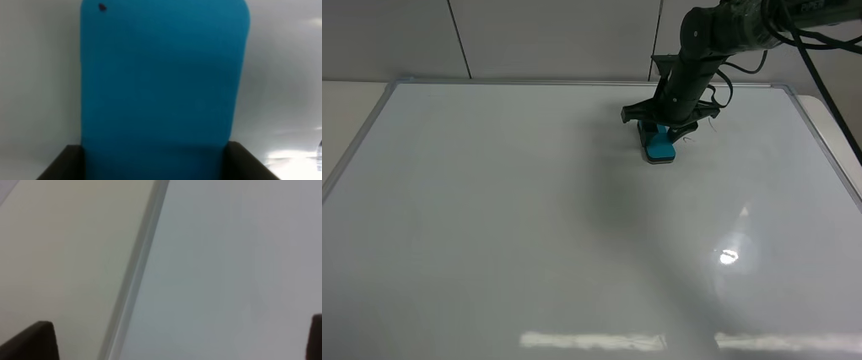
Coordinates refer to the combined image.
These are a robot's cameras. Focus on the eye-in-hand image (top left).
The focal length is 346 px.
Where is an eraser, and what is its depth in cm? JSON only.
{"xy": [158, 95], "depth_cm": 10.7}
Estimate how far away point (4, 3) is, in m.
0.121
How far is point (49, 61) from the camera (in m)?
0.124
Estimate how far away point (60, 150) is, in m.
0.132
